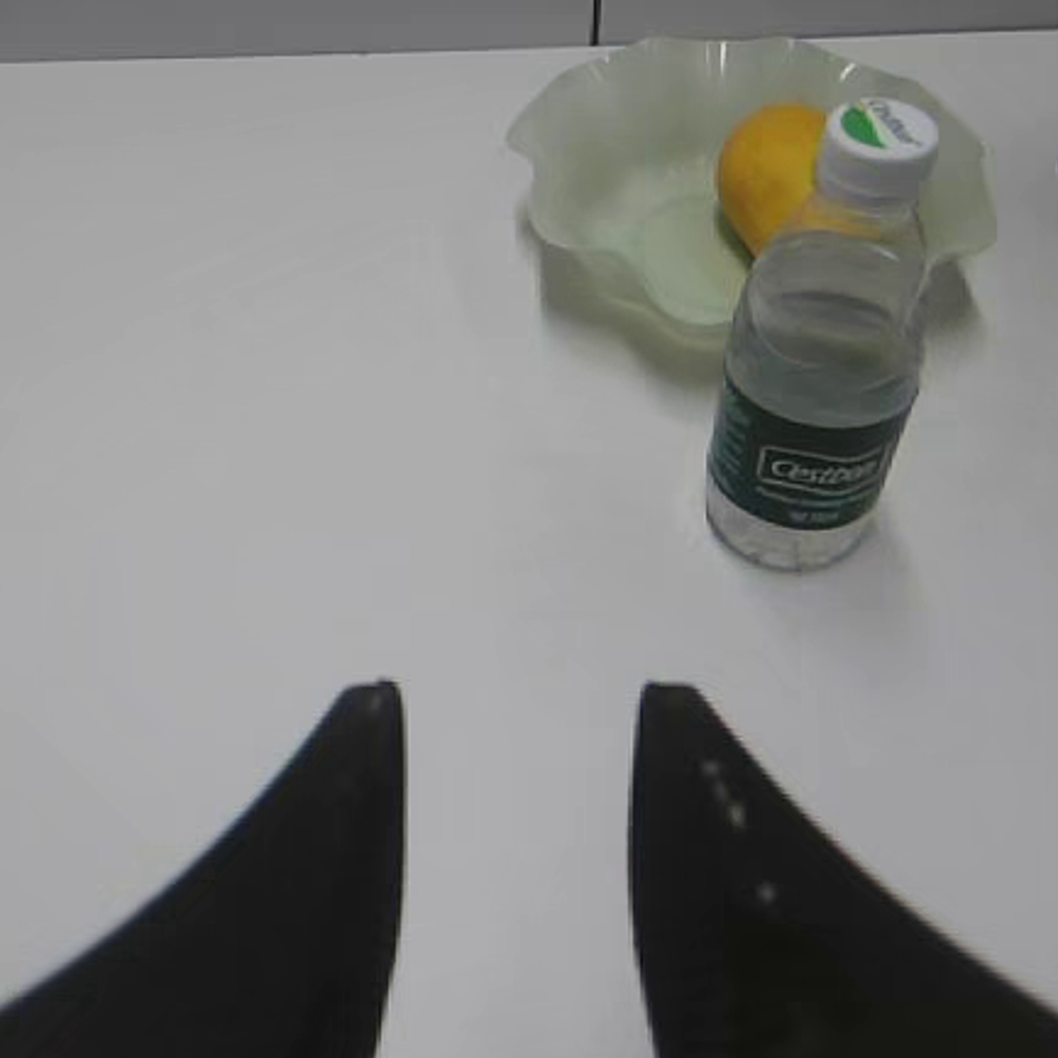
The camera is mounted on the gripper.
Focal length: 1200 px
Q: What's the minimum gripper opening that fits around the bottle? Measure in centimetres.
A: Around 5.7 centimetres
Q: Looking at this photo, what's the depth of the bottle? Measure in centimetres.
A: Around 37.1 centimetres
